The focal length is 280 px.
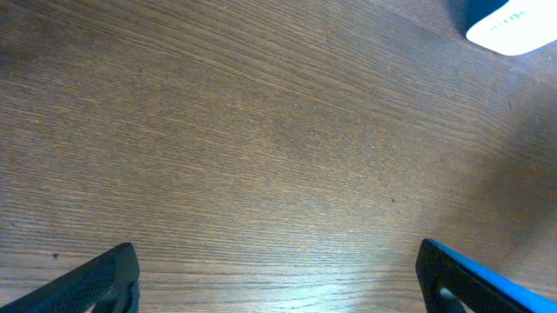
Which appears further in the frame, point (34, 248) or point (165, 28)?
point (165, 28)

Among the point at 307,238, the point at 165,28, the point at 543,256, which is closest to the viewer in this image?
the point at 165,28

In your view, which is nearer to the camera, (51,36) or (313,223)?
(51,36)

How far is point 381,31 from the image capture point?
26.4 cm

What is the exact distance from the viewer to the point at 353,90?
252 millimetres

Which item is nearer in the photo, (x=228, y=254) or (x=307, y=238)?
(x=228, y=254)

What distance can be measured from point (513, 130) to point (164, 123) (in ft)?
1.226

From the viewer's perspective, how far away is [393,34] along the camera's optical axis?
10.59 inches

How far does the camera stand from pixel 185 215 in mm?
201

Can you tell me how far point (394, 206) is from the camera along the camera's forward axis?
0.264 meters

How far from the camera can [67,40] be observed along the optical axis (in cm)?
18.0

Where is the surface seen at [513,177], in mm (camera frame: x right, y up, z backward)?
(270, -23, -322)

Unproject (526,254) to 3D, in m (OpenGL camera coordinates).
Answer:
(0.289, -0.113, -0.326)

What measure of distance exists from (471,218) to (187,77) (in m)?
0.311

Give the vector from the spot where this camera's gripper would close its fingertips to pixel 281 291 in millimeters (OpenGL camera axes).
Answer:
(2, -73, -128)

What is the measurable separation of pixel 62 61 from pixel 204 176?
0.116 m

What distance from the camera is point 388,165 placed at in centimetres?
26.3

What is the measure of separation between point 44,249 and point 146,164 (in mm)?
78

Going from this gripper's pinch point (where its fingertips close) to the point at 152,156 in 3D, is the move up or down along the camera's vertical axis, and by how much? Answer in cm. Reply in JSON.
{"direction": "up", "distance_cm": 3.5}

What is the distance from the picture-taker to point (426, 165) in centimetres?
27.8

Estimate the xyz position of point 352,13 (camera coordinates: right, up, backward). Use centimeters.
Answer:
(6.5, 13.0, -25.4)

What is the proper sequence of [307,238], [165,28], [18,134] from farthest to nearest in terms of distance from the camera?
[307,238] > [165,28] > [18,134]

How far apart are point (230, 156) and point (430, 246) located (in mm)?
153

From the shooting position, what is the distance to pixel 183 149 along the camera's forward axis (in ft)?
0.662

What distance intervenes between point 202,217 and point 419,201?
8.06 inches

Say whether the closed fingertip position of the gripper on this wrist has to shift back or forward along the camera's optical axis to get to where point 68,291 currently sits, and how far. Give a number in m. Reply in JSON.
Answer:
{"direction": "back", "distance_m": 0.030}

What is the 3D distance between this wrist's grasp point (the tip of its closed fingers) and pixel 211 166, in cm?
12.6
